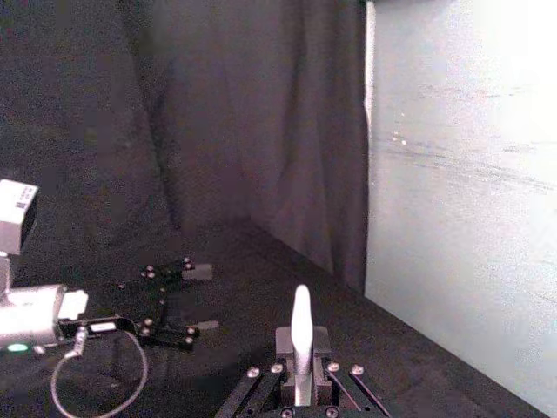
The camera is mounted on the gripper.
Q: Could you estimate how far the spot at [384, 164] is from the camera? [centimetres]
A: 82.8 cm.
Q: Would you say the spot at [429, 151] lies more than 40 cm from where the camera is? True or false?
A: True.
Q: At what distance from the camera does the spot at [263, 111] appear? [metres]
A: 0.798 m.
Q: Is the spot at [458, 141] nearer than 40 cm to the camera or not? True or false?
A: False.
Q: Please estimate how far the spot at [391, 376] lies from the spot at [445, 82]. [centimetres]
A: 54.3 cm.
